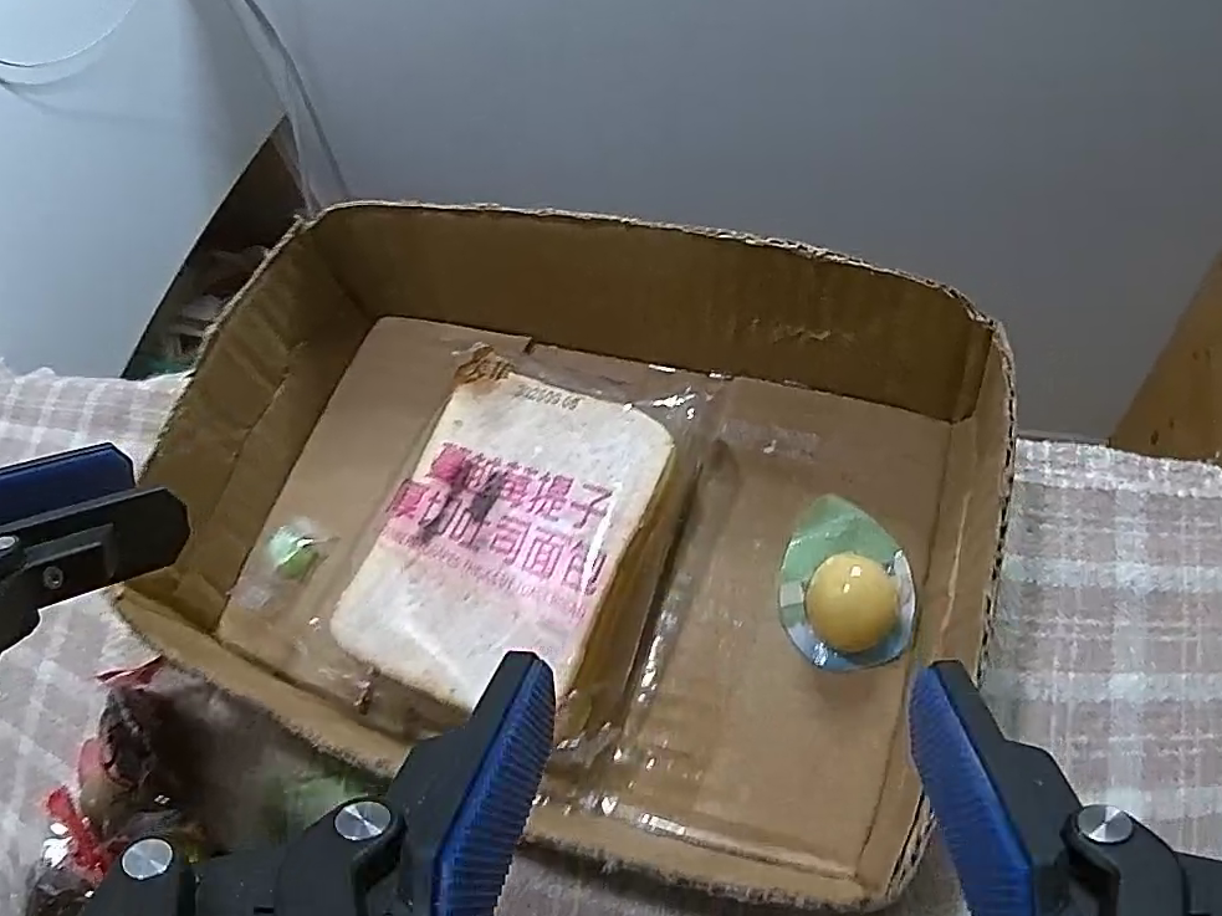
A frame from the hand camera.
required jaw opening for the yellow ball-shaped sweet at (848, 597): 2.8 cm
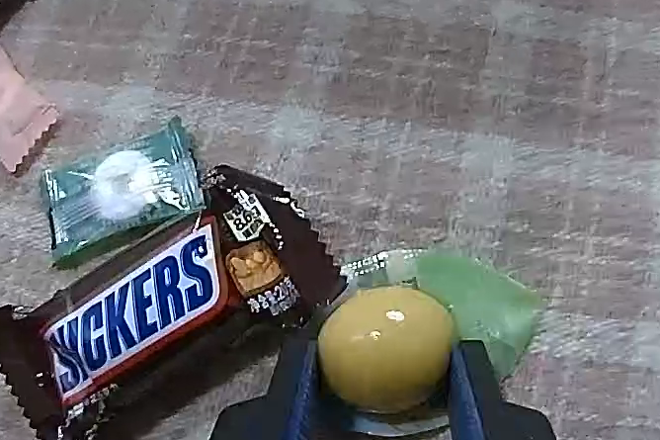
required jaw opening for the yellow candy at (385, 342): 2.6 cm
